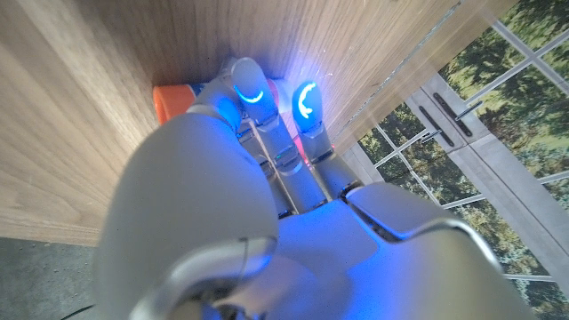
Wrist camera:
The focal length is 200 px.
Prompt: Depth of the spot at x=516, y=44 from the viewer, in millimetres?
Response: 389 mm

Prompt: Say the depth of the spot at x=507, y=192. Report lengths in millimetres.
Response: 479 mm

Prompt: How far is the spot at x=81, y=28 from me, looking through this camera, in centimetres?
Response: 7.3 cm

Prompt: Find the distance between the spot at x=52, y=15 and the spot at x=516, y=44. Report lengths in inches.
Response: 25.5 in

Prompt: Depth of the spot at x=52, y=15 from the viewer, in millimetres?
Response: 66 mm

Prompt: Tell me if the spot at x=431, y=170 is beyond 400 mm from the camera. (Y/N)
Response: Y

